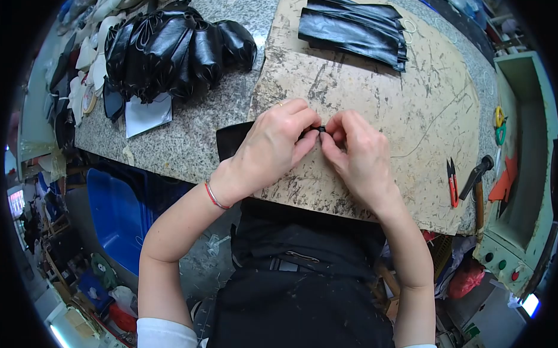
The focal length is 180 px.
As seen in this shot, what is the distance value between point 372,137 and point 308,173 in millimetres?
104

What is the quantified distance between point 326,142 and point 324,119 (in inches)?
1.55

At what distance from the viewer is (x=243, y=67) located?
229mm

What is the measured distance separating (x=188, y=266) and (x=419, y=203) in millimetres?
1421

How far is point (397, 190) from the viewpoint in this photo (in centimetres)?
19.5

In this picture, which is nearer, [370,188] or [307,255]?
[370,188]

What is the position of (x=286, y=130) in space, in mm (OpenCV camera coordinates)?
(7, -42, 170)

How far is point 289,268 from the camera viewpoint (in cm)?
28.8

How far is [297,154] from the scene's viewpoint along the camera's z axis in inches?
8.16

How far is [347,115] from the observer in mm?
190

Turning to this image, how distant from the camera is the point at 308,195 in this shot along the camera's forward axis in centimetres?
25.8

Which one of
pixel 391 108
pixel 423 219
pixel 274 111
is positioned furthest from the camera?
pixel 423 219

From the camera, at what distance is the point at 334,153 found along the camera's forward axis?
0.699 feet

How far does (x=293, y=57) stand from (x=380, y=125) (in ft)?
0.516

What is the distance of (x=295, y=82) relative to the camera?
0.230 meters

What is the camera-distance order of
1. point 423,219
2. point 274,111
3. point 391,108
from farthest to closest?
point 423,219 > point 391,108 > point 274,111

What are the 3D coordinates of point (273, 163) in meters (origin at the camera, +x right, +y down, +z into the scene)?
(-0.006, -0.011, 0.182)

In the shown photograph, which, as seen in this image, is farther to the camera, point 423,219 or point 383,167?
point 423,219

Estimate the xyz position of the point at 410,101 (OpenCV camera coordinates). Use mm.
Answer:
(204, -116, 217)

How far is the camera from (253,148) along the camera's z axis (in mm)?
183

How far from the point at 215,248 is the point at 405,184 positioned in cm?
114.4

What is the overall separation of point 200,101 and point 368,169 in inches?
9.68
